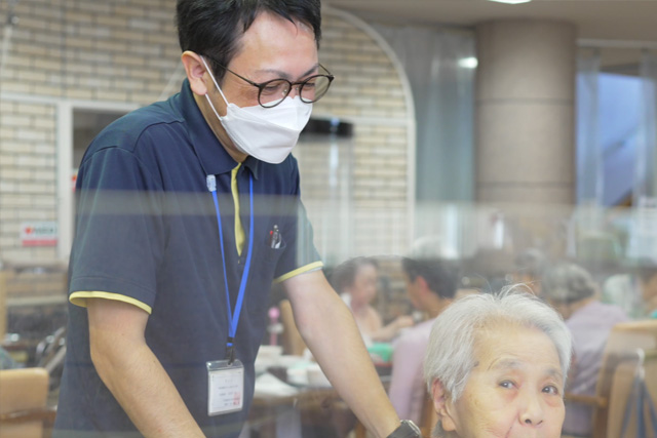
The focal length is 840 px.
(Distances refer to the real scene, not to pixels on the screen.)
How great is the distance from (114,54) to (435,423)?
4190 millimetres

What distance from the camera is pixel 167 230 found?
1.35 meters

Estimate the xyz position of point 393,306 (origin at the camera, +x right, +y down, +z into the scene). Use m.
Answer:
(0.24, 0.32, 3.10)

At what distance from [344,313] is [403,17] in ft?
8.08

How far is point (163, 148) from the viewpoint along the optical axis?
4.32ft

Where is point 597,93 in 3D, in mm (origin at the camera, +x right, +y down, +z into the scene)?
(1979, -920, 6203)

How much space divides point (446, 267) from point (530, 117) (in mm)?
2381

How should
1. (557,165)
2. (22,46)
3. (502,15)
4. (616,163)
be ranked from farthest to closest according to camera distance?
1. (616,163)
2. (557,165)
3. (22,46)
4. (502,15)

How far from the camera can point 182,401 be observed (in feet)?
4.20

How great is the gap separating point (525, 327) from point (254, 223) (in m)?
0.49

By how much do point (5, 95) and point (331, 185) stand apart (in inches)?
93.1

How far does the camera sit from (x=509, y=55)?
4.17 metres

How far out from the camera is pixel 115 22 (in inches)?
201

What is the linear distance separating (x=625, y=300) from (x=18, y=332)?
2.25 meters

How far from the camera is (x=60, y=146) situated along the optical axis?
129 inches

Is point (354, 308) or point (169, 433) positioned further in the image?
point (354, 308)

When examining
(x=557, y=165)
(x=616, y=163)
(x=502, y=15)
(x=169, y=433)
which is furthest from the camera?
(x=616, y=163)

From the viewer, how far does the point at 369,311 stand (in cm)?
297

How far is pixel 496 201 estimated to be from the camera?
650 centimetres

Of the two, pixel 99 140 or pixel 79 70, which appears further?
pixel 79 70

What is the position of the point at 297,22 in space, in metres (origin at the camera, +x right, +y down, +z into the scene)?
(-0.05, -0.31, 1.32)

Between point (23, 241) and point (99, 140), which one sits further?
point (23, 241)

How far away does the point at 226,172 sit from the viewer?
141 centimetres
